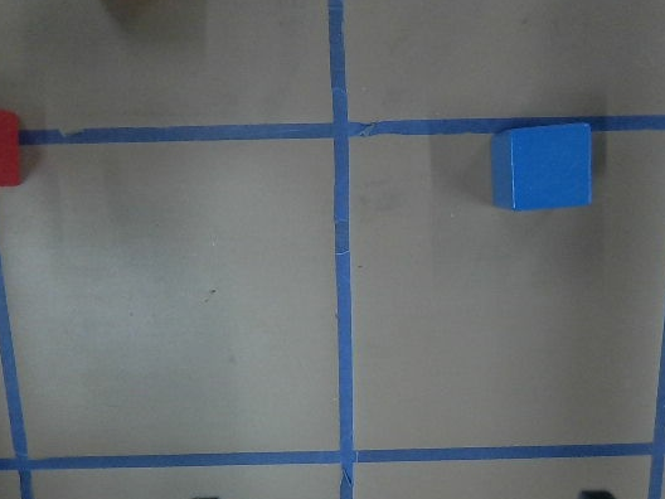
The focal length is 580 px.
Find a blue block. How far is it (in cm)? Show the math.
Location: (542, 164)
Edge pixels: (493, 169), (590, 165)
Size in the image = √((590 − 493)² + (169 − 165)²) = 97 px
True size ≈ 6.1 cm
Distance = focal length × true size / size in the image = 580 × 6.1 / 97 = 36.5 cm
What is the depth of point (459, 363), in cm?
43.2
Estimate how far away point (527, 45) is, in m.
0.389
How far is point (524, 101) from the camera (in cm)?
39.6
